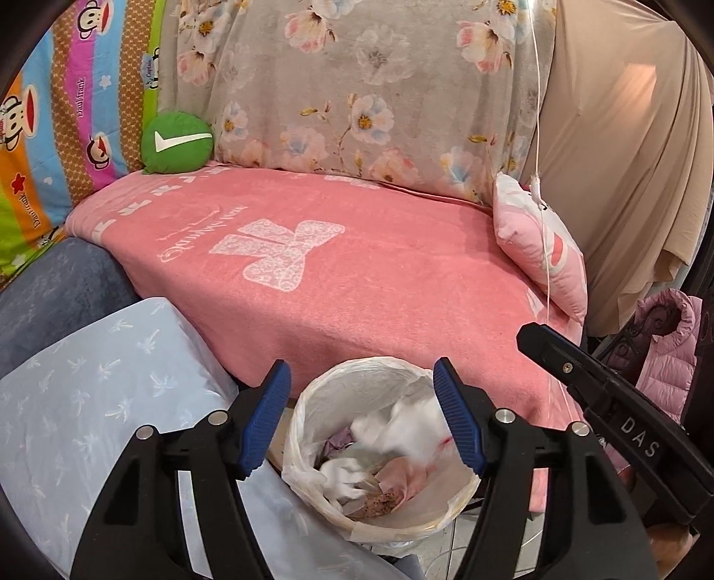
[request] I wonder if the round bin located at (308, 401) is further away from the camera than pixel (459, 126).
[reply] No
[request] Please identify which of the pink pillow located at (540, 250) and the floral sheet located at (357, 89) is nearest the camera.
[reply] The pink pillow
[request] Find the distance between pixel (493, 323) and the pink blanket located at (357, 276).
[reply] 260 mm
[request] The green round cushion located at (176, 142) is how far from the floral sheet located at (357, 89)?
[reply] 774 mm
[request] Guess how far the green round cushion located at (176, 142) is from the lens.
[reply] 828 mm
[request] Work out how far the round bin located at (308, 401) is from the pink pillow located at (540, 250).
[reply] 567 mm
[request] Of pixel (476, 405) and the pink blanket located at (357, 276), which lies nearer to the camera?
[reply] Pixel (476, 405)
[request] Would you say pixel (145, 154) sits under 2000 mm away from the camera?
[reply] Yes
